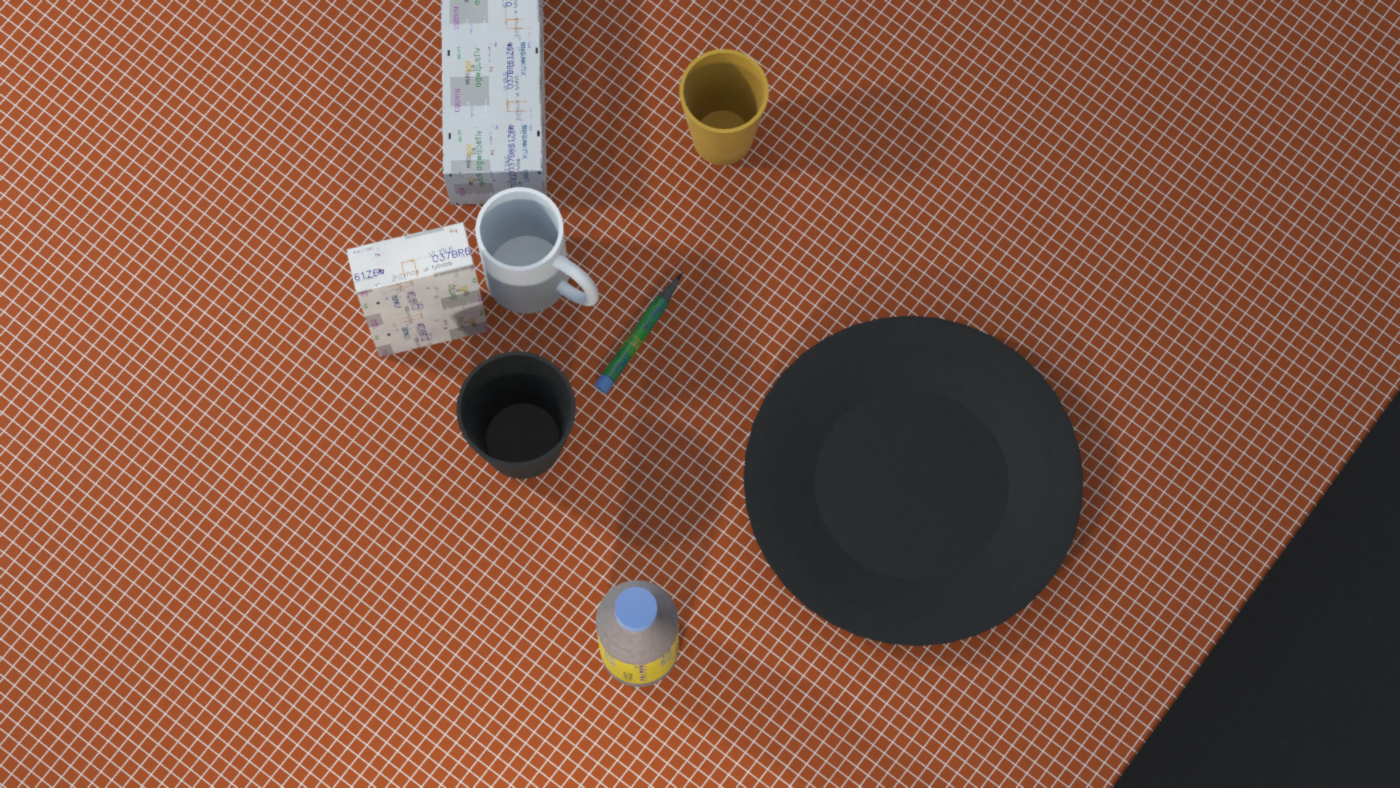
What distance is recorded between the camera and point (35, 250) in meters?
2.377

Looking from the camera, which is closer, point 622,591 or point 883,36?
point 622,591

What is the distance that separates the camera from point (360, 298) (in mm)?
2206

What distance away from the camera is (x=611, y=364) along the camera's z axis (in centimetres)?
234.3

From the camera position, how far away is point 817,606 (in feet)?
7.493

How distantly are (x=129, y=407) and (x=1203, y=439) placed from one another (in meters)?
0.833

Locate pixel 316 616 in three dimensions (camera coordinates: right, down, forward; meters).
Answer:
(-0.292, 0.169, 2.301)

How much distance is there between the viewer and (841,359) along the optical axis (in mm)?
2340

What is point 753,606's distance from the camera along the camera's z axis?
230.4cm

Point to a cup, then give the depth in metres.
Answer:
[723,104], 2.396 metres

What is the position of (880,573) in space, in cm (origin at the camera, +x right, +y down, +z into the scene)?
(13.8, 13.7, 230.7)

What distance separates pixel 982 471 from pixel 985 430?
0.033 metres

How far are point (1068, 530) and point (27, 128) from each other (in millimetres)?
880

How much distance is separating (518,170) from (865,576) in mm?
409

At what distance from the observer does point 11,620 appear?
7.542 feet

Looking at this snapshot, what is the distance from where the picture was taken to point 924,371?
2345 millimetres

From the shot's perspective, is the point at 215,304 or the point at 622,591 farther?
the point at 215,304

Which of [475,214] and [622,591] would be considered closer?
[622,591]

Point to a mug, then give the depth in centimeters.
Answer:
(528, 253), 237.4 centimeters
